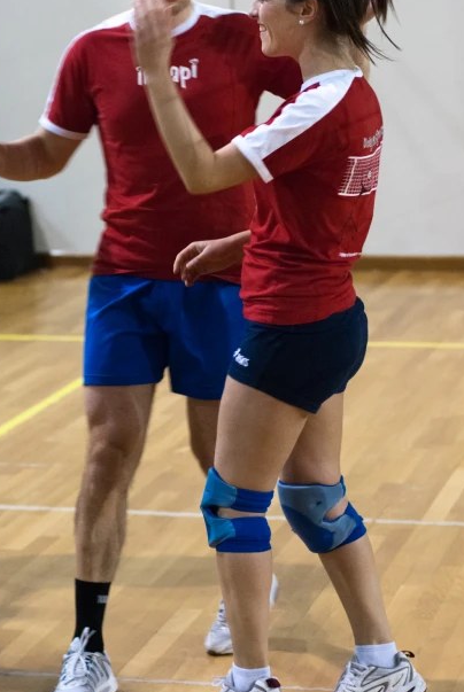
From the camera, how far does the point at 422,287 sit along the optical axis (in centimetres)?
1487

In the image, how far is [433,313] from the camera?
44.2ft

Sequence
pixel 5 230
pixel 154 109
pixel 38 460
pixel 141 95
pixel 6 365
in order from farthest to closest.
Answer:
pixel 5 230, pixel 6 365, pixel 38 460, pixel 141 95, pixel 154 109

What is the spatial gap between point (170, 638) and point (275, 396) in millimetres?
1575

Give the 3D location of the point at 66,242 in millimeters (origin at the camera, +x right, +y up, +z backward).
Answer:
(-1082, 674, -16757)

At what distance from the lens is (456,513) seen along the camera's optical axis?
7.99m

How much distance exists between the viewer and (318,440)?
5.43m

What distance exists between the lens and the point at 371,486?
8523mm

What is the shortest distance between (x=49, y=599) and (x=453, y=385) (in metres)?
4.20

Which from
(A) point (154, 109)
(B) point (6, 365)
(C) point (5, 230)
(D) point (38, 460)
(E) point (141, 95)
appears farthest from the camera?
(C) point (5, 230)

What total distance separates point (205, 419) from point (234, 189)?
21.8 inches

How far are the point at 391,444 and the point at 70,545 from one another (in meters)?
1.98

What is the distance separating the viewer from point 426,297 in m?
14.3

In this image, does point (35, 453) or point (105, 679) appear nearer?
point (105, 679)

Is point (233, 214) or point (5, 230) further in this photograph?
point (5, 230)

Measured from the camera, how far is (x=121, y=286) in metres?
5.92

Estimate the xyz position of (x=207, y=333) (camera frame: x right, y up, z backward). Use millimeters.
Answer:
(-57, 29, -5910)

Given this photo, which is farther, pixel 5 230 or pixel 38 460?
pixel 5 230

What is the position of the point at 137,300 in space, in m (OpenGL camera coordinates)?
(-0.22, 0.11, -5.88)

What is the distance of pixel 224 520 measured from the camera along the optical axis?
517 cm

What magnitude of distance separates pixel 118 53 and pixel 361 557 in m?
1.27

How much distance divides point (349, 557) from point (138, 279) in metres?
0.87

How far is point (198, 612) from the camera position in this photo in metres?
6.75
